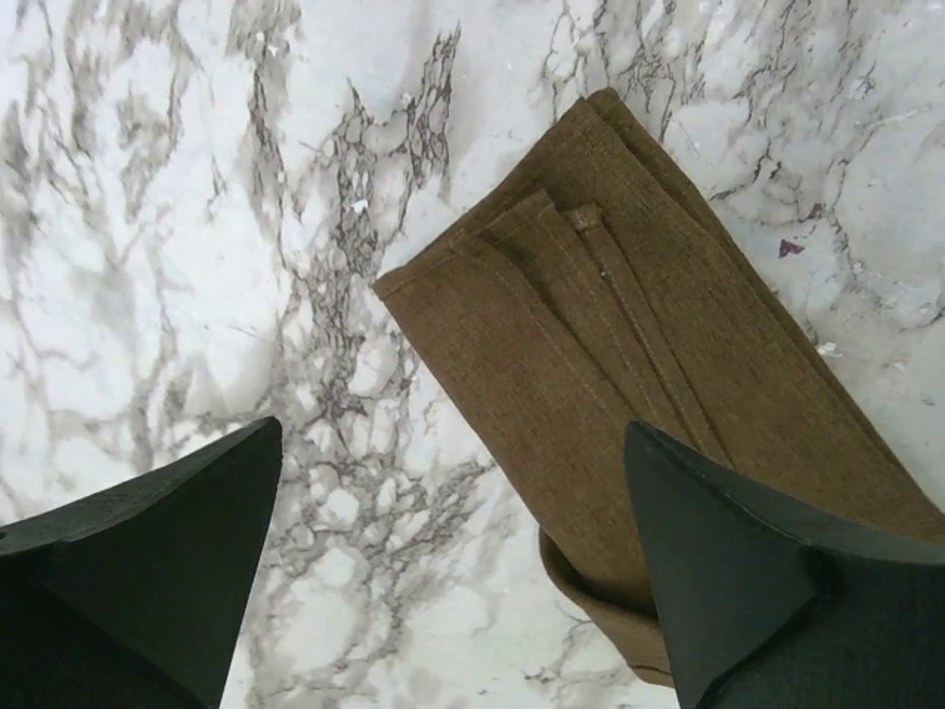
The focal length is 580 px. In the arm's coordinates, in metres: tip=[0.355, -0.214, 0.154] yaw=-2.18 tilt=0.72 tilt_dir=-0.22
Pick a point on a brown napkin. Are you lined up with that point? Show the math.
Brown napkin: at (588, 303)
Going straight down, the gripper lands at: (545, 350)
Error right in the picture ≈ 0.018 m
Error up in the picture ≈ 0.021 m
Picture right, in the arm's axes = (cos(yaw), sin(yaw)) = (cos(-2.18), sin(-2.18)) = (-0.572, -0.820)
Picture up, in the arm's axes = (-sin(yaw), cos(yaw)) = (0.820, -0.572)
Move = error right * picture right + error up * picture up = 0.018 * (-0.572, -0.820) + 0.021 * (0.820, -0.572) = (0.007, -0.027) m
New position = tip + move = (0.355, -0.214) + (0.007, -0.027) = (0.362, -0.241) m
Length of the move = sqrt(0.007^2 + (-0.027)^2) = 0.028 m
Lined up (within 0.02 m)? 0.028 >= 0.02, so no
